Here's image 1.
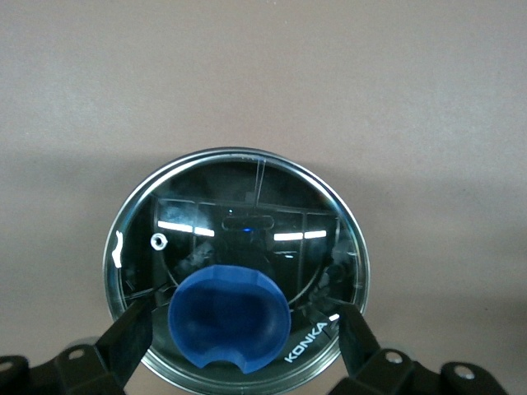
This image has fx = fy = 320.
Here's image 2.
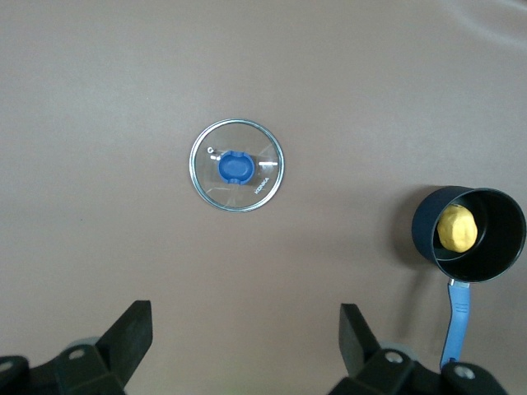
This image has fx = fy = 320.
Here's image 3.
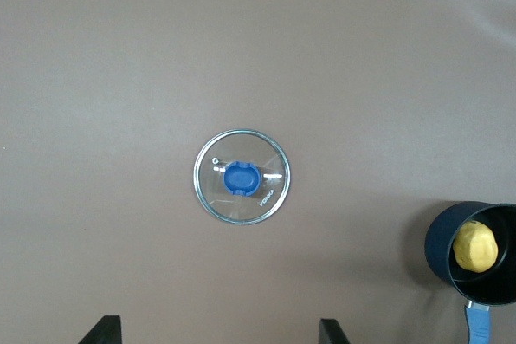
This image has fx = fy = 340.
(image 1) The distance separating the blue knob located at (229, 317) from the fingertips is 1 cm.
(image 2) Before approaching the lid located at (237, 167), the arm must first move 4 cm left and 9 cm up.
